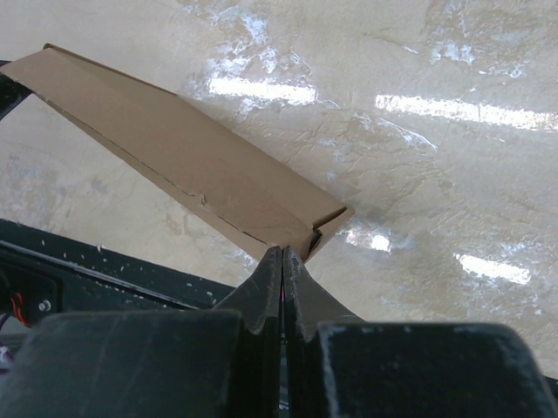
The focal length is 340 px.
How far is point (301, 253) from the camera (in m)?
0.169
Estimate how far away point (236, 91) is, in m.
0.306
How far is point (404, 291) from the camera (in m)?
0.283
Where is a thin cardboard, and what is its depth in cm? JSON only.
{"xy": [264, 206], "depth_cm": 18.1}
